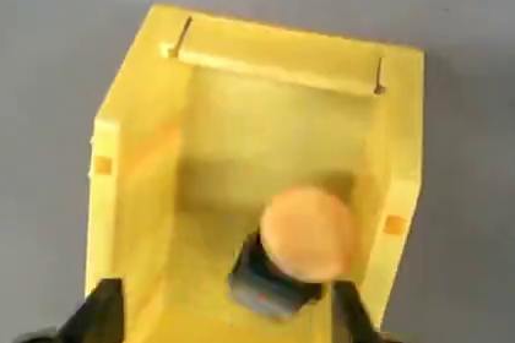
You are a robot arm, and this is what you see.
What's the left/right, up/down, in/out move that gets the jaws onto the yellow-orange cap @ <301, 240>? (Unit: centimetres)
Looks like 2.7 centimetres right, 0.4 centimetres up and 4.4 centimetres forward.

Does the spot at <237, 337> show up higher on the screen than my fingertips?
No.

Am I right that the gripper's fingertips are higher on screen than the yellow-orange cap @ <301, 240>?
No.

